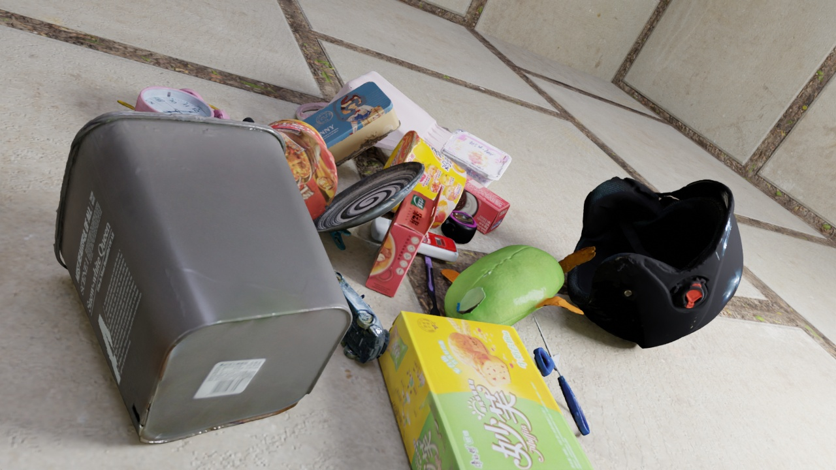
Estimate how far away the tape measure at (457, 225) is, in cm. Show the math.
Opposite edges: (446, 218), (474, 235)
Physical size across the line of sight ≈ 5.3 cm
Apparent size = √((474 − 446)² + (235 − 218)²) = 33 px
Focal length ≈ 600 px
Depth = focal length × physical size ÷ apparent size = 600 × 5.3 ÷ 33 = 96.4 cm
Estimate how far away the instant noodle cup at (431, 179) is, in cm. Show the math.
Opposite edges: (391, 153), (456, 205)
Physical size across the line of sight ≈ 13.3 cm
Apparent size = √((456 − 391)² + (205 − 153)²) = 83 px
Depth = focal length × physical size ÷ apparent size = 600 × 13.3 ÷ 83 = 96.1 cm
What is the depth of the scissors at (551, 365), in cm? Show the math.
Opposite edges: (533, 318), (586, 435)
Physical size across the line of sight ≈ 15.8 cm
Apparent size = √((586 − 533)² + (435 − 318)²) = 128 px
Depth = focal length × physical size ÷ apparent size = 600 × 15.8 ÷ 128 = 74.1 cm
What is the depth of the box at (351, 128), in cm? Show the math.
Opposite edges: (324, 140), (390, 99)
Physical size across the line of sight ≈ 12.7 cm
Apparent size = √((390 − 324)² + (140 − 99)²) = 78 px
Depth = focal length × physical size ÷ apparent size = 600 × 12.7 ÷ 78 = 97.7 cm
